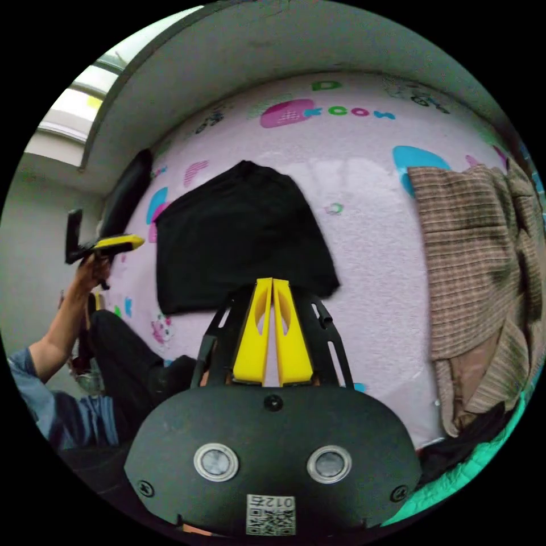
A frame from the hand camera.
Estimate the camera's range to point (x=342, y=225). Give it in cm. 19.6cm
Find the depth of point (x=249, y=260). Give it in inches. 9.3in
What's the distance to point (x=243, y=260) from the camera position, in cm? 24.0cm
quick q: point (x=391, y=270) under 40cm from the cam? yes
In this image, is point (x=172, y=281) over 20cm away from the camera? yes
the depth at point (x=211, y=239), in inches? 10.4in
